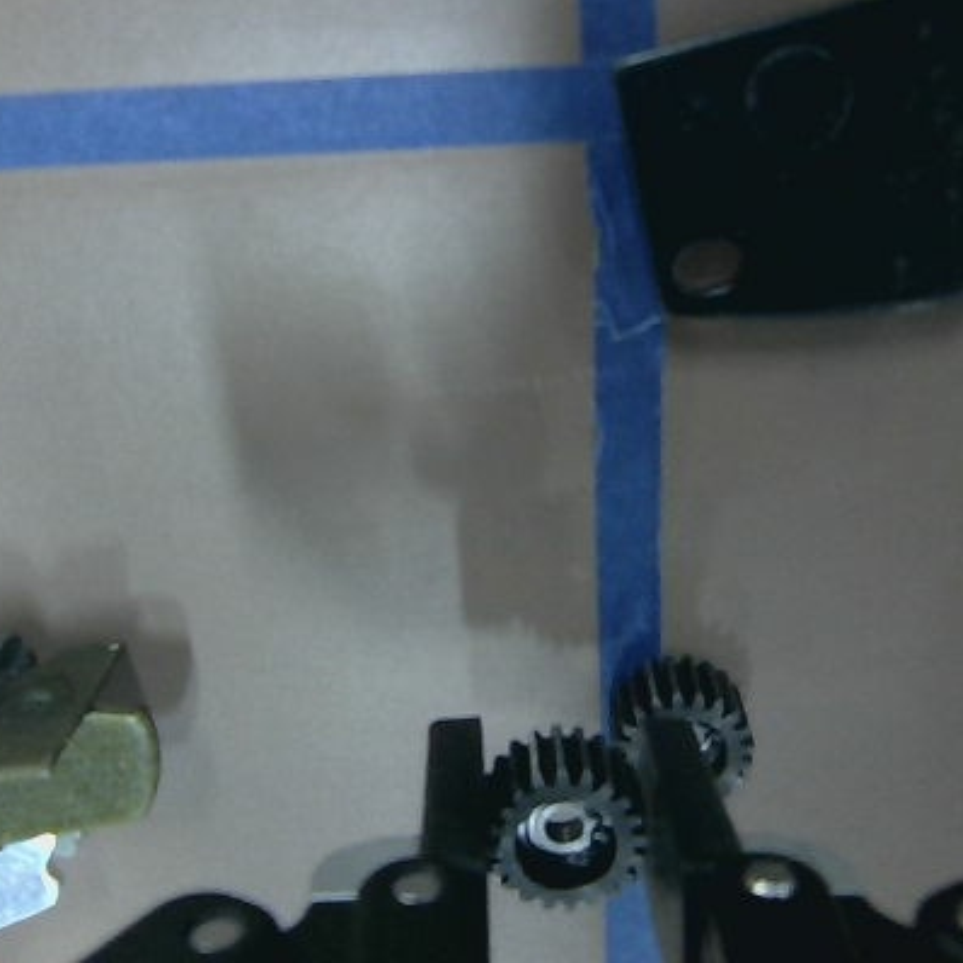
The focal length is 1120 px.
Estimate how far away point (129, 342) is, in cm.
16.3
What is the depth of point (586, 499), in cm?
17.0
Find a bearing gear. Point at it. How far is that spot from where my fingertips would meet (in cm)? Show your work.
Where the fingertips would meet: pixel (560, 789), depth ≈ 16.0 cm
Bearing gear: pixel (572, 823), depth ≈ 15.7 cm
Ahead = object depth - fingertip depth = 15.7 - 16.0 = -0.3 cm
Right of the fingertips ≈ 0.1 cm
Down from the fingertips ≈ 0.4 cm
Total distance = √(ahead² + right² + down²) = √((-0.3)² + 0.1² + 0.4²) = 0.5 cm
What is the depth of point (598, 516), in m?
0.171
